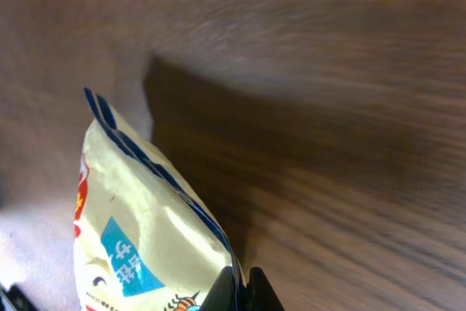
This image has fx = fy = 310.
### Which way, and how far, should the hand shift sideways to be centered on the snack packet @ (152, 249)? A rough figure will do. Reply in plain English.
With respect to the gripper tips, the lateral displacement of the snack packet is 3 cm to the left.

